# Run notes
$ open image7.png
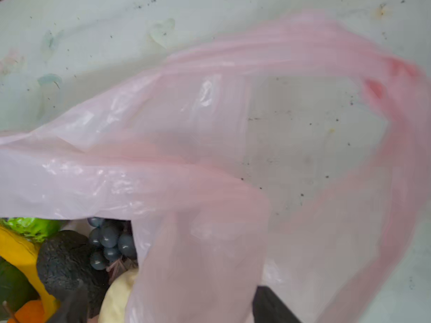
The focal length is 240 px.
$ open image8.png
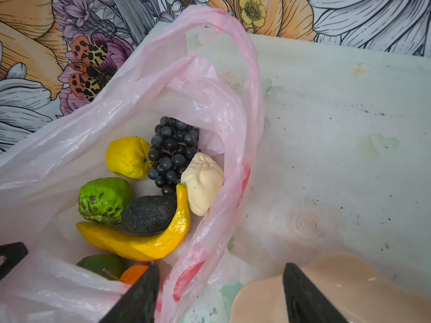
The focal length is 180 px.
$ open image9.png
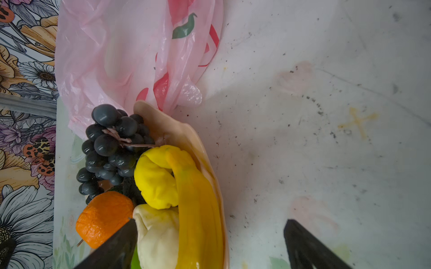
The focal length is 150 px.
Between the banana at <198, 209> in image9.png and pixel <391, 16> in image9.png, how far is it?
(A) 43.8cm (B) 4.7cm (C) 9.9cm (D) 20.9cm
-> (D)
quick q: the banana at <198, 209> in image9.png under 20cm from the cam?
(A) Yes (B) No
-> (A)
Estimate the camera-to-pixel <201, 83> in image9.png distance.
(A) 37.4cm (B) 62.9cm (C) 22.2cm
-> (C)
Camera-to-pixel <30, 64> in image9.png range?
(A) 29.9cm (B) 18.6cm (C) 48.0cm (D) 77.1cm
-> (C)
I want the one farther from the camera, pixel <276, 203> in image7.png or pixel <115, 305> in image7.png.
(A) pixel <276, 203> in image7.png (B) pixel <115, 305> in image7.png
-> (A)
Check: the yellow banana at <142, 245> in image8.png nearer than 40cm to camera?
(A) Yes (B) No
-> (A)
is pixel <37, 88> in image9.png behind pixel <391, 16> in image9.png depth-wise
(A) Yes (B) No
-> (A)
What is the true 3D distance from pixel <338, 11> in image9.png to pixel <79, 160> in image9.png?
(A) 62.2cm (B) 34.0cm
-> (A)
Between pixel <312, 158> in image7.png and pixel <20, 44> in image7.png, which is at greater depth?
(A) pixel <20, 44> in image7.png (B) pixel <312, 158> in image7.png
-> (A)
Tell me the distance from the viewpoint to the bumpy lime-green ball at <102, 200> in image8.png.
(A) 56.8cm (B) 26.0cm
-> (B)
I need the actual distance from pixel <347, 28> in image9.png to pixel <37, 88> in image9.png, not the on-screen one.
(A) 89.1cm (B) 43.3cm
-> (A)
